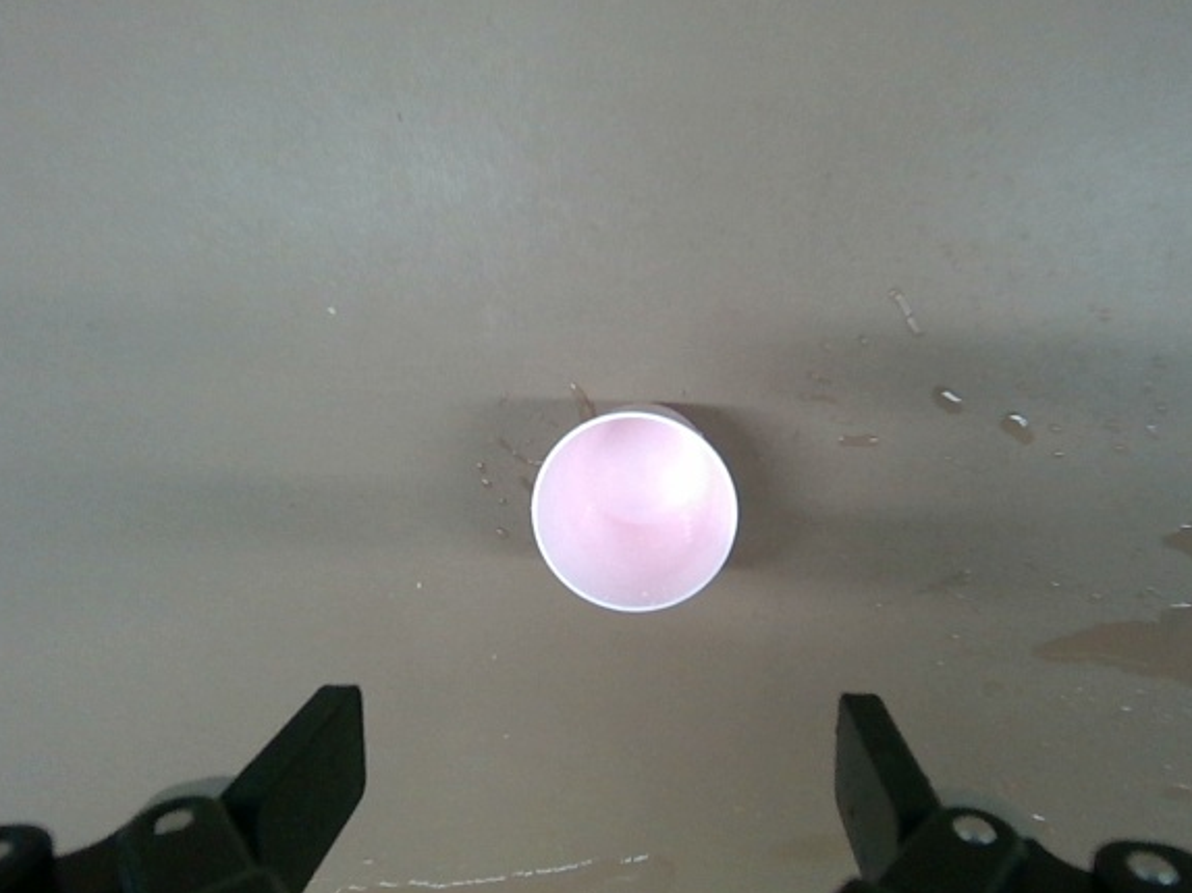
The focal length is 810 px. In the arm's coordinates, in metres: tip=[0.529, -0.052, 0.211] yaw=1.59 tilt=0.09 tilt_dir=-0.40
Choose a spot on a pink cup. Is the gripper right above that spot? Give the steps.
Pink cup: at (634, 505)
Where the gripper would land: (647, 485)
Offset right in the picture ≈ -0.006 m
Offset up in the picture ≈ -0.009 m
Picture right, in the arm's axes = (cos(yaw), sin(yaw)) = (cos(1.59), sin(1.59)) = (-0.019, 1.000)
Picture up, in the arm's axes = (-sin(yaw), cos(yaw)) = (-1.000, -0.019)
Move = offset right × picture right + offset up × picture up = -0.006 × (-0.019, 1.000) + (-0.009) × (-1.000, -0.019) = (0.009, -0.006) m
Target = tip + move = (0.529, -0.052) + (0.009, -0.006) = (0.538, -0.058) m
Distance to move = √(0.009² + (-0.006)²) = 0.011 m
Lined up (within 0.02 m)? 0.011 < 0.02, so yes
